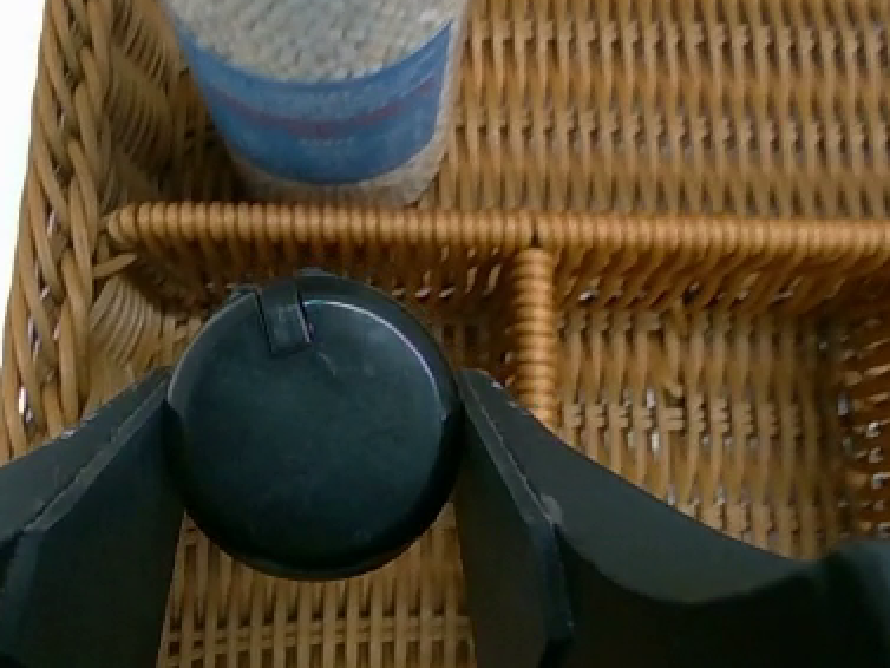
Q: After a 86 mm push forward along its pointing axis, is the end effector still shy of the tray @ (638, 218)? Write 1 for yes and 0 for no.
A: 0
Q: Left or right of the gripper: the tray? Reply in plain English.
A: Right, as far as I can tell.
